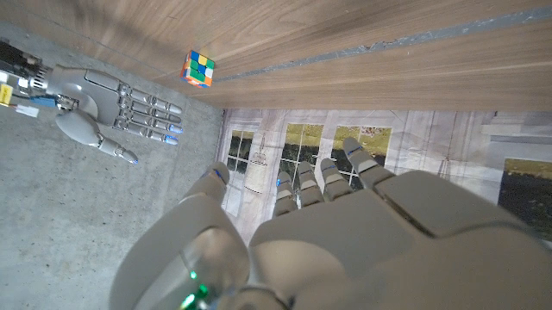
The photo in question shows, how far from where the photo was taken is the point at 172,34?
395 mm

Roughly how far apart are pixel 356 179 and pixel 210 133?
772mm

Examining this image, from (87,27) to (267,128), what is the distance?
1.864ft

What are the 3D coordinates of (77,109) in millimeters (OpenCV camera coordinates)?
(-333, -79, 328)

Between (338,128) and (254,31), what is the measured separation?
36.8 centimetres

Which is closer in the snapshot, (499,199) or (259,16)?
(259,16)

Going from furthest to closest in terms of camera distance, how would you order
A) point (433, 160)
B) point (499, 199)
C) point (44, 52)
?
1. point (44, 52)
2. point (433, 160)
3. point (499, 199)

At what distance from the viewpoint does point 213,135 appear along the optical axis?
1.03 meters

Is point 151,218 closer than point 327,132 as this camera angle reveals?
No

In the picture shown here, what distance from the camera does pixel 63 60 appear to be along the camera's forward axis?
0.66m

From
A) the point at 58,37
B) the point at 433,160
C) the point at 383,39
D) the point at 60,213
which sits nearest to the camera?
the point at 383,39

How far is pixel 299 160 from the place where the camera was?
66.4 centimetres

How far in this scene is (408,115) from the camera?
18.41 inches

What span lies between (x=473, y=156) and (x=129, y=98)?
2.268 ft

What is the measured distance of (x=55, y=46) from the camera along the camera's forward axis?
651 mm

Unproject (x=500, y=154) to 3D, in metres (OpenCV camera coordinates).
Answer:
(0.431, -0.009, 0.362)

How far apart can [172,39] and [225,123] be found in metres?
0.61

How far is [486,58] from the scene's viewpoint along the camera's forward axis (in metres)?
0.25

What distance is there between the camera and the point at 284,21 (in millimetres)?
278

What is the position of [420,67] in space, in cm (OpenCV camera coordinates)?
(23.5, -13.4, 30.4)

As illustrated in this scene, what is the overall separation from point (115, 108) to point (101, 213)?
2.312ft

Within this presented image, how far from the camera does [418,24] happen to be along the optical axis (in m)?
0.23

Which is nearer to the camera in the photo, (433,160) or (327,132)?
(433,160)
